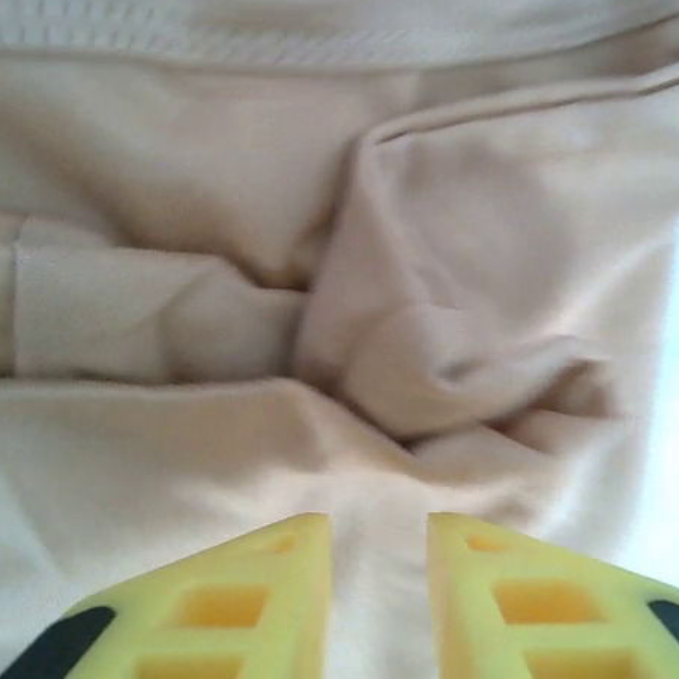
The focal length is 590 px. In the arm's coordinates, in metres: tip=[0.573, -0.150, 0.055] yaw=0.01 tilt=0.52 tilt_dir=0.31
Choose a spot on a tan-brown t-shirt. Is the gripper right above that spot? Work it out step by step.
Tan-brown t-shirt: pixel (265, 251)
Where the gripper would land: (324, 478)
Gap right in the image ≈ -0.007 m
Gap up in the image ≈ 0.043 m
Image right, in the arm's axes = (cos(yaw), sin(yaw)) = (cos(0.01), sin(0.01)) = (1.000, 0.010)
Image up, in the arm's axes = (-sin(yaw), cos(yaw)) = (-0.010, 1.000)
Move = gap right × image right + gap up × image up = -0.007 × (1.000, 0.010) + 0.043 × (-0.010, 1.000) = (-0.007, 0.043) m
New position = tip + move = (0.573, -0.150) + (-0.007, 0.043) = (0.566, -0.107) m
Distance to move = √((-0.007)² + 0.043²) = 0.044 m
Lined up (within 0.02 m)? 0.044 ≥ 0.02, so no
